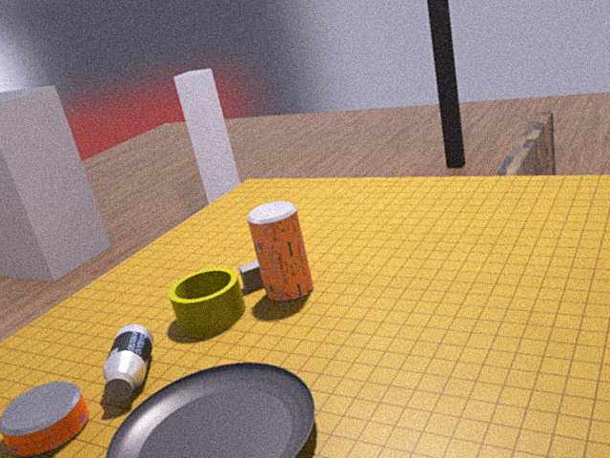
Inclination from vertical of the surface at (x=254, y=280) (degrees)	0
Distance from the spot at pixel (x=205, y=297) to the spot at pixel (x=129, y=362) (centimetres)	13.0
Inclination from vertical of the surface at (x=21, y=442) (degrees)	0
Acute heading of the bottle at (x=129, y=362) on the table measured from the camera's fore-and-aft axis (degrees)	1
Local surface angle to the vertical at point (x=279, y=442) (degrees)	90
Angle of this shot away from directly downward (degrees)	68
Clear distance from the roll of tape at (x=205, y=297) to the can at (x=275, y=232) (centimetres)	3.1
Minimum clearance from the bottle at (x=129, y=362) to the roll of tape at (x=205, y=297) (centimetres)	4.5
